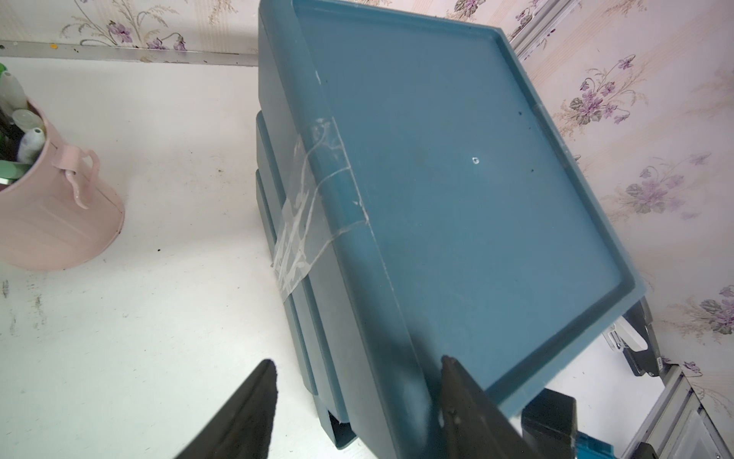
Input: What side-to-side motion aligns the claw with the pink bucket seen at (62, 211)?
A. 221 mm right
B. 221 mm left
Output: B.
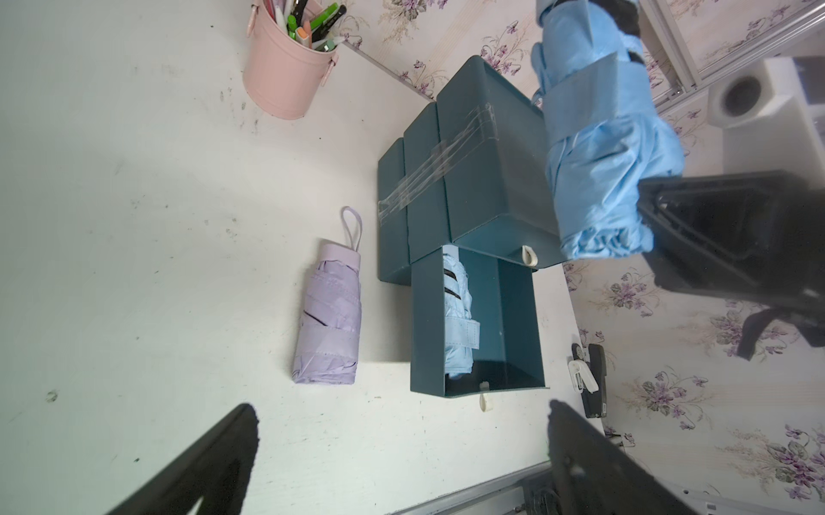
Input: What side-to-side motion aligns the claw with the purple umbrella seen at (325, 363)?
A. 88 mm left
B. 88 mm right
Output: A.
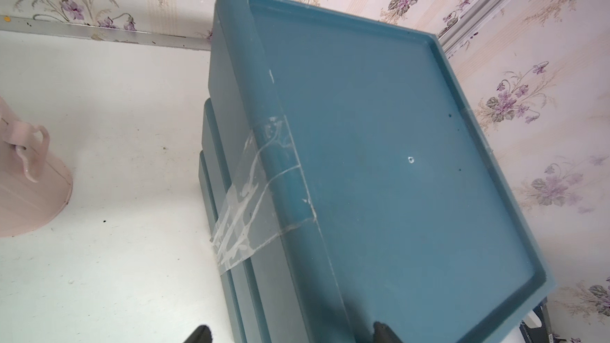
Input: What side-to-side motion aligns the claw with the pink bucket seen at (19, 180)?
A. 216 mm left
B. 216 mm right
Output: A.
